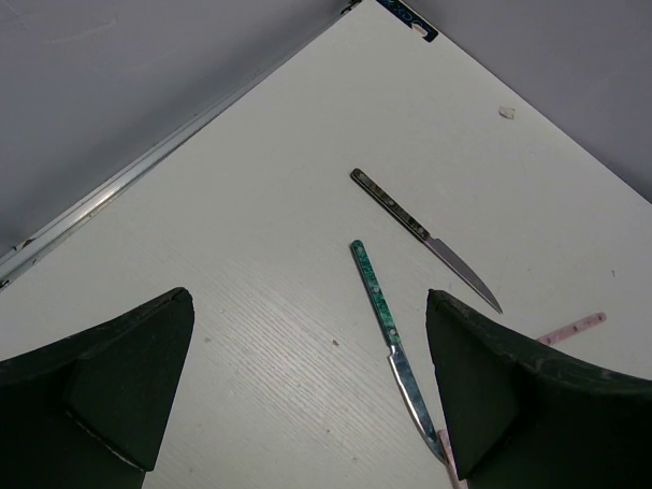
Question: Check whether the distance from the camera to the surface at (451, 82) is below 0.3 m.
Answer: no

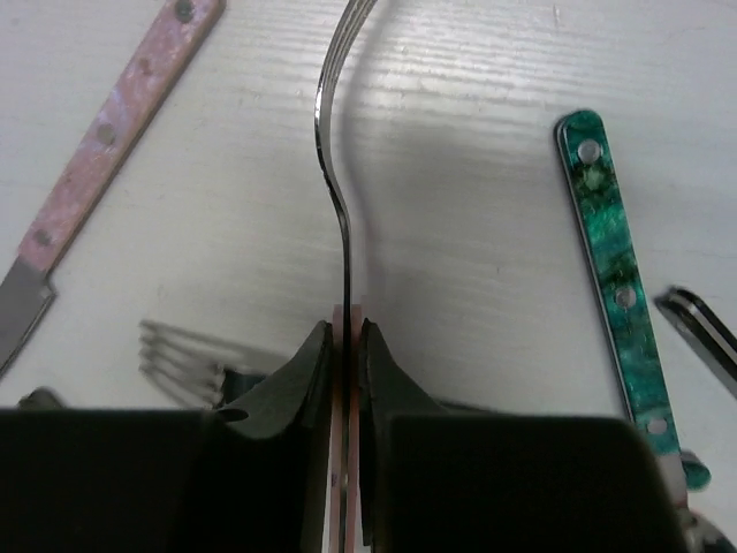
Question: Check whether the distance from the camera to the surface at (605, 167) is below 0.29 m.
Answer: yes

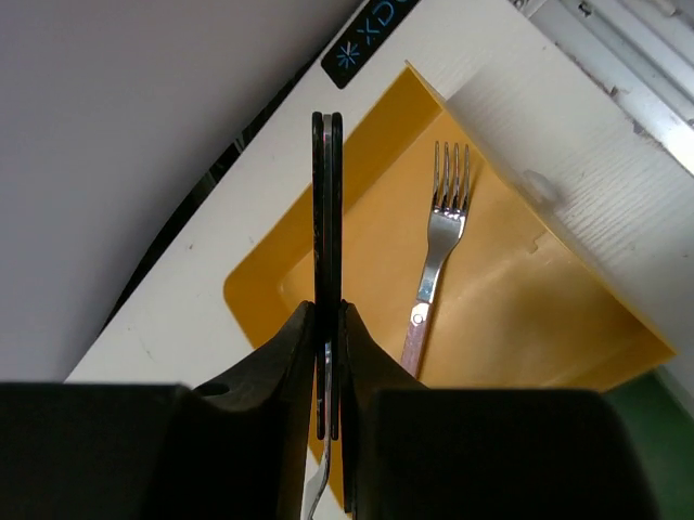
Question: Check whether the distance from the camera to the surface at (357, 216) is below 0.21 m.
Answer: no

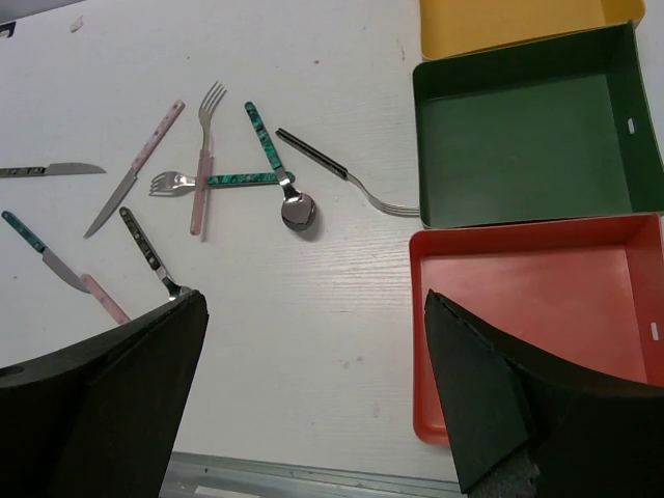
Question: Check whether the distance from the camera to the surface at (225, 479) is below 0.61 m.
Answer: yes

